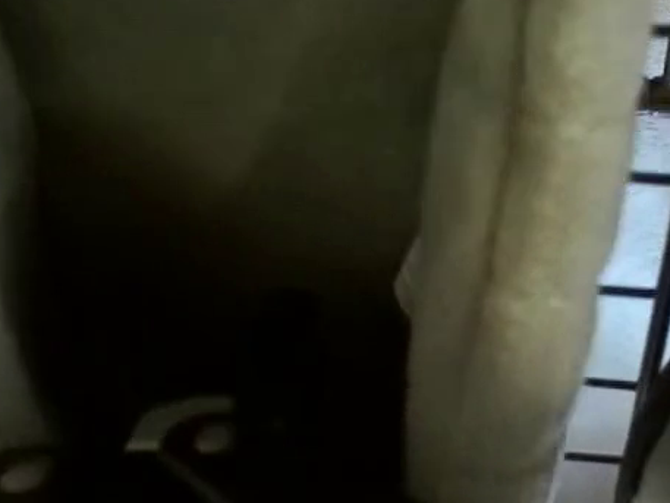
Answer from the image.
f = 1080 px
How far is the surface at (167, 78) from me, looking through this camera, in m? Around 0.135 m.
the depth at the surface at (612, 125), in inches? Its depth is about 4.0 in.
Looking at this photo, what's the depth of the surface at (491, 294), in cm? It's roughly 11.0 cm from the lens.
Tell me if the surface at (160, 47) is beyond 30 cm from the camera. no
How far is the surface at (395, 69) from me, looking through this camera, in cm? That's 13.0 cm.
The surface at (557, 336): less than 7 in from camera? yes
